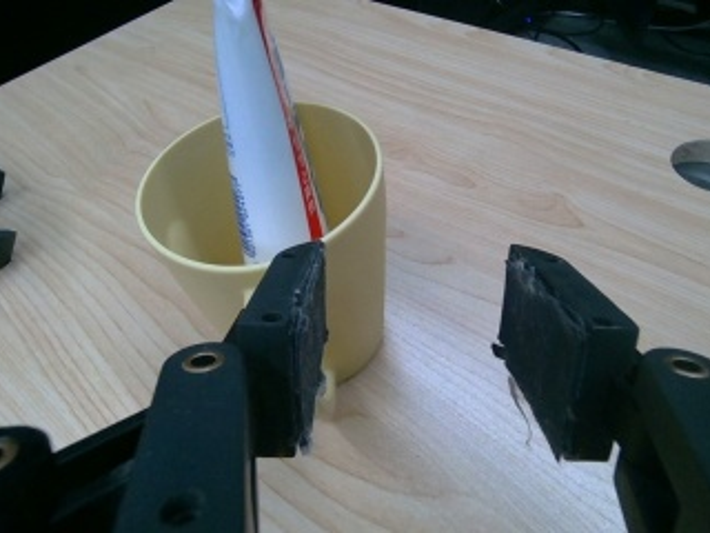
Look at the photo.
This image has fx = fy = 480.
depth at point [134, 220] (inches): 12
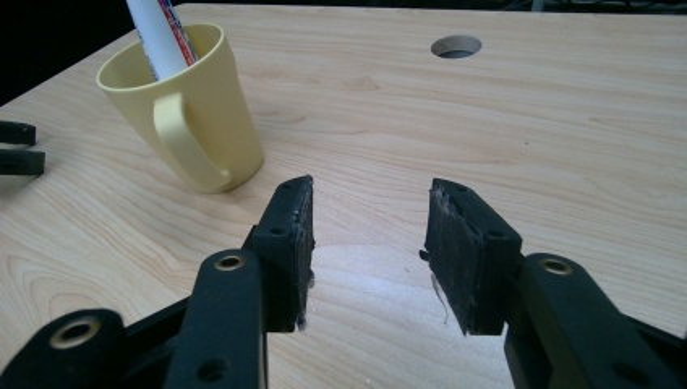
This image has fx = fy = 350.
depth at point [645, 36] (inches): 12
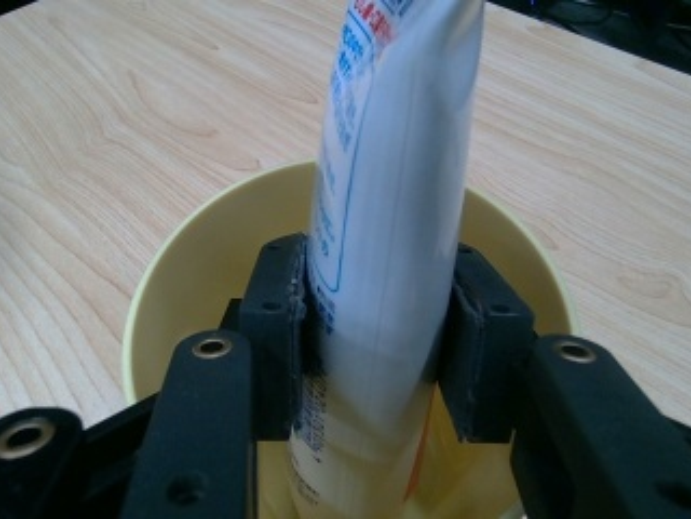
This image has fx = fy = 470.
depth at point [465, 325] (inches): 3
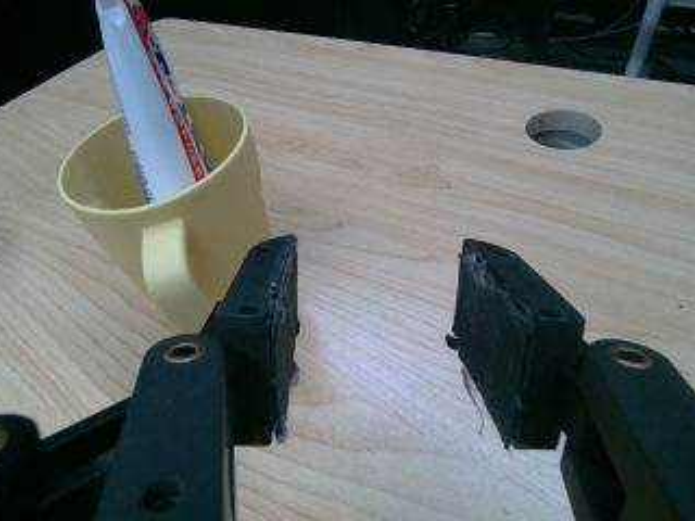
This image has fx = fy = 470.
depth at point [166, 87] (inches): 8
